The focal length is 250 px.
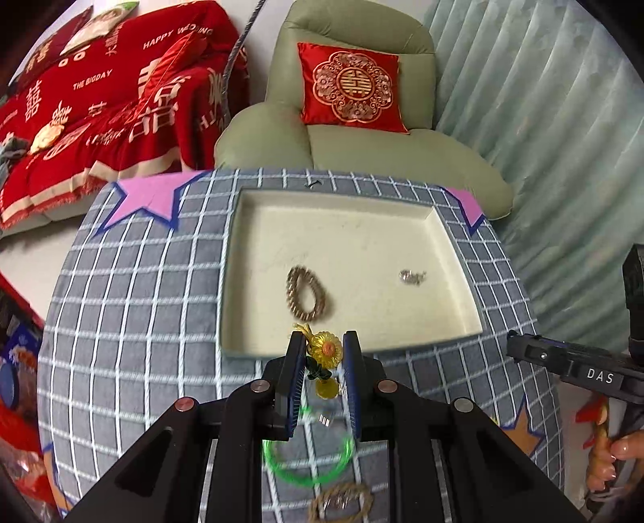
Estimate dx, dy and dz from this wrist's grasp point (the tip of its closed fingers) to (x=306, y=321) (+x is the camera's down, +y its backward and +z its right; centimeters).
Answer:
(1.1, -11.3, -1.9)

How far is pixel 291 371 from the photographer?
0.083 meters

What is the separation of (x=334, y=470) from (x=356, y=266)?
0.222m

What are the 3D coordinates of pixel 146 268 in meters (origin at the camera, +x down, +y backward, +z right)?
(-0.007, -0.238, -0.211)

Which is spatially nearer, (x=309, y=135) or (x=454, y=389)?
(x=454, y=389)

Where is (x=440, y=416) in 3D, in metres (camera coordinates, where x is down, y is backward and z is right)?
(0.045, -0.063, 0.036)

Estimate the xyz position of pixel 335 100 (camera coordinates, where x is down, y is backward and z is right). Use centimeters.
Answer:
(-59.6, -69.7, 3.5)

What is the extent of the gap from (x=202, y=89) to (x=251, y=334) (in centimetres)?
69.3

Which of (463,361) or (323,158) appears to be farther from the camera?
(323,158)

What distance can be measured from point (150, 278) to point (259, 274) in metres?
0.131

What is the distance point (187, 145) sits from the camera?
0.578 meters

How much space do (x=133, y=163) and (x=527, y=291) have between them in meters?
1.397

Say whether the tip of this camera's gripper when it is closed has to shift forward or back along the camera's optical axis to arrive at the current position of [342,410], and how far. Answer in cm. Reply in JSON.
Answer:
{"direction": "forward", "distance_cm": 7.5}

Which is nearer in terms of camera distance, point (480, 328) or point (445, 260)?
point (480, 328)

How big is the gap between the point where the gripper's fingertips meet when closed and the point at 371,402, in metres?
0.061

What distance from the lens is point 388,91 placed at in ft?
2.354

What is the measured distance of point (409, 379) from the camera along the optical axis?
0.762 feet

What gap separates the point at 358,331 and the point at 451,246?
0.183 metres

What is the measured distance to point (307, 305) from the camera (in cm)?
25.3

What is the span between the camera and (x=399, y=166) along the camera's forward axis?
2.125ft

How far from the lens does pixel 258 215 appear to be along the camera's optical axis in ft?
1.011

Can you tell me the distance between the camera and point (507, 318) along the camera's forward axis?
30.6 centimetres

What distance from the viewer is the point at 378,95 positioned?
0.711 metres

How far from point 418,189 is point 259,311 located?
361mm

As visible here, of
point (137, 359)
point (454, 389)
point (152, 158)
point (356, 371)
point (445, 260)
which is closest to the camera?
point (356, 371)

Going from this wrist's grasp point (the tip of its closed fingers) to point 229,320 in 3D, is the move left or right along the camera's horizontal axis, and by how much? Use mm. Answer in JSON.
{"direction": "left", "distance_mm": 90}

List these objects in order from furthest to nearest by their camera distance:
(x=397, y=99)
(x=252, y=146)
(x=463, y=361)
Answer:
(x=397, y=99) > (x=252, y=146) > (x=463, y=361)
